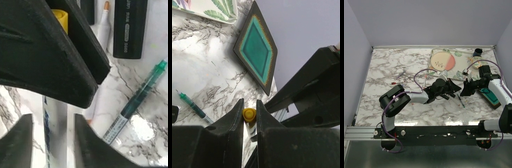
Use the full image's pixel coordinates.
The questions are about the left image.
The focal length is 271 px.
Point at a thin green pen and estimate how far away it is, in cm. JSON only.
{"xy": [139, 99], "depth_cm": 22.6}
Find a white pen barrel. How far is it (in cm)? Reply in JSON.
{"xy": [54, 156], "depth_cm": 13.5}
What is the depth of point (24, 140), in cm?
11.1
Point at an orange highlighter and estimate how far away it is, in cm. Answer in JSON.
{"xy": [131, 1], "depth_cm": 21.4}
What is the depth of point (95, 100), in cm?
25.1
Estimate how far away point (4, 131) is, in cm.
30.5
